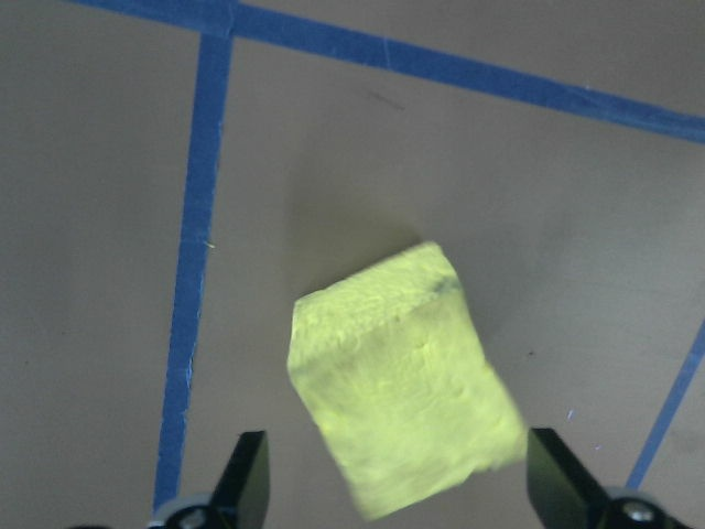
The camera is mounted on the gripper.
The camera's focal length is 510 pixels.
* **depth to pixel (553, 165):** 20.3 cm
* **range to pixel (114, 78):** 16.2 cm
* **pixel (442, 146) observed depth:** 19.1 cm
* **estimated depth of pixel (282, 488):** 23.6 cm
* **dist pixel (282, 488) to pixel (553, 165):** 18.5 cm
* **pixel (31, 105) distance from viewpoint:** 16.1 cm
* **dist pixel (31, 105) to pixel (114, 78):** 2.7 cm
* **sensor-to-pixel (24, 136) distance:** 16.3 cm
